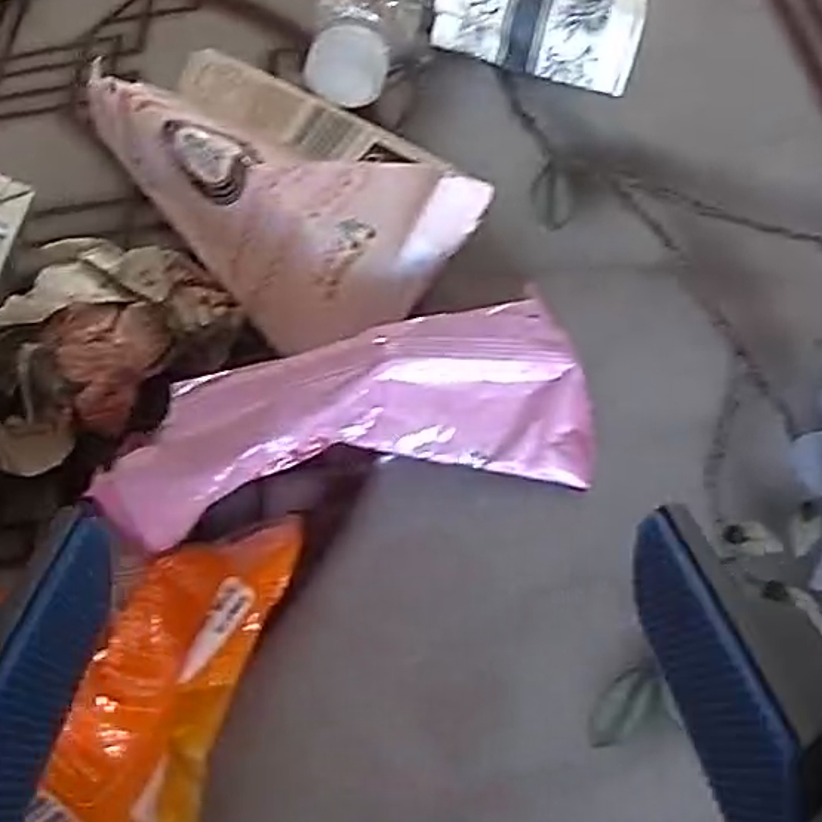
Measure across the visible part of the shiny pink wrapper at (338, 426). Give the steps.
True span ≈ 14.0 cm
Opposite edges: (117, 460), (587, 388)
Span in the image = √((587 − 117)² + (460 − 388)²) = 475 px
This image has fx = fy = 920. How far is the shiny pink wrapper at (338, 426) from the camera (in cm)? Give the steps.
Distance = focal length × true span / span in the image = 920 × 14.0 / 475 = 27.1 cm
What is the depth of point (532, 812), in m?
0.22
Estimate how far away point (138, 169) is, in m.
0.34
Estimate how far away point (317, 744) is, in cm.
23.9
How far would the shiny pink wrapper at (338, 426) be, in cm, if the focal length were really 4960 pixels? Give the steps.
Distance = focal length × true span / span in the image = 4960 × 14.0 / 475 = 146.2 cm
